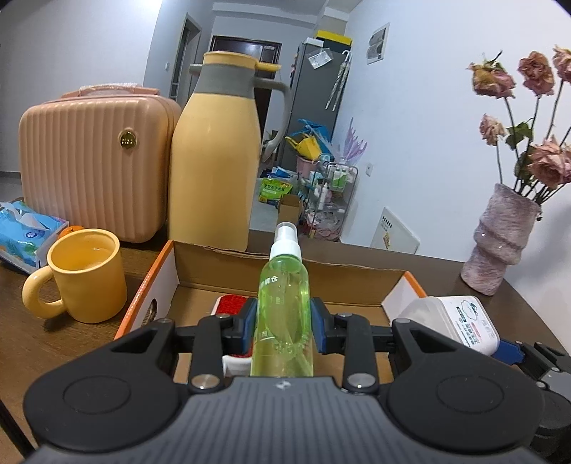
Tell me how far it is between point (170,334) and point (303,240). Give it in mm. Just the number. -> 467
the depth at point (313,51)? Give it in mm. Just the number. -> 2328
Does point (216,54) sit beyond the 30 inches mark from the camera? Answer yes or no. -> No.
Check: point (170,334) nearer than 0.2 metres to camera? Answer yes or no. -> Yes.
